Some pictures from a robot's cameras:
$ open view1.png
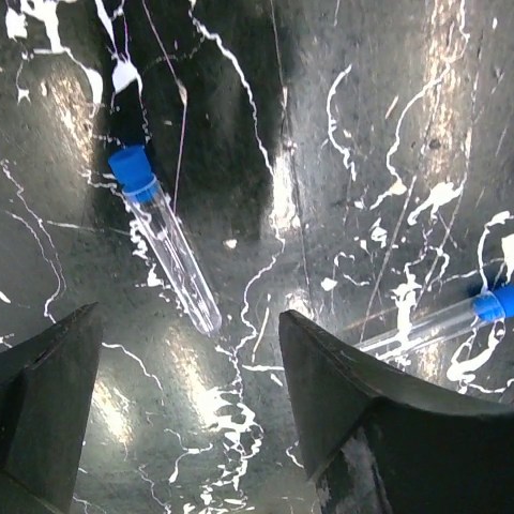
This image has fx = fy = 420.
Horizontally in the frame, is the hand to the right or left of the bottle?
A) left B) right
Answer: B
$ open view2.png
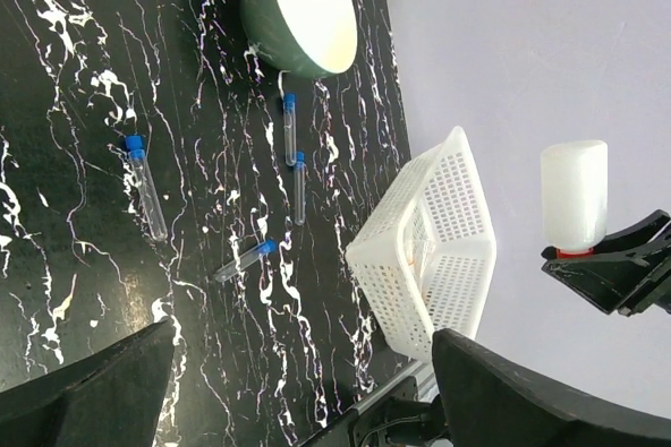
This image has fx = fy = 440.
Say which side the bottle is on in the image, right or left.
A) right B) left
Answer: A
